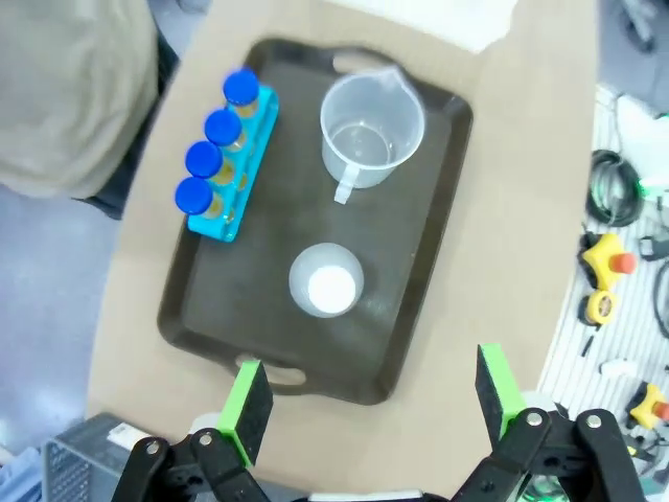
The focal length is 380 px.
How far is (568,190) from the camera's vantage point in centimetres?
46.6

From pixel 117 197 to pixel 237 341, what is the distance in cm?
36.3

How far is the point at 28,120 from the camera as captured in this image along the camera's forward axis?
311 mm

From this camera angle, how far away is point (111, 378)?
0.429 meters

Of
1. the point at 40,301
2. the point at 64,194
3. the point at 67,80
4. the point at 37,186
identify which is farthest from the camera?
the point at 40,301

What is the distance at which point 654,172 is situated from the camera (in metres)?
0.543

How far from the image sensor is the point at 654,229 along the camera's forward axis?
2.003 feet

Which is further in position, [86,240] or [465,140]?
[86,240]

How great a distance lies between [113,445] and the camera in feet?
1.175

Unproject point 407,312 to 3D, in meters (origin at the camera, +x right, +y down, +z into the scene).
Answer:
(0.082, 0.065, 0.436)

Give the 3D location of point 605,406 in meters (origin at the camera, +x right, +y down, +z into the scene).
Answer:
(0.568, 0.316, 0.616)

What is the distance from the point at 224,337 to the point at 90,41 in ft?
1.304

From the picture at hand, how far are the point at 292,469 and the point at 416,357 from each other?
220 millimetres

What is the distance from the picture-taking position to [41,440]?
1.264 metres

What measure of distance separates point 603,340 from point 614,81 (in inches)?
59.48

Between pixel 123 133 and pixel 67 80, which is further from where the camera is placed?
pixel 123 133

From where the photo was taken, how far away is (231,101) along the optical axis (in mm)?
325

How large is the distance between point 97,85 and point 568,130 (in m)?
0.648

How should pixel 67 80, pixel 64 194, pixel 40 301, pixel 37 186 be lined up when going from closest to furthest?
pixel 67 80
pixel 37 186
pixel 64 194
pixel 40 301

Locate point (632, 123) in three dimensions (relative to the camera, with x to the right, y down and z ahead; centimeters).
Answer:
(64.6, -29.0, 61.2)

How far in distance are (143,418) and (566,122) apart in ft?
2.384

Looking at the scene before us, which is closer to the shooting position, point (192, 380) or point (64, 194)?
point (192, 380)

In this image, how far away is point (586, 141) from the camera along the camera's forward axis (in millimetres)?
468
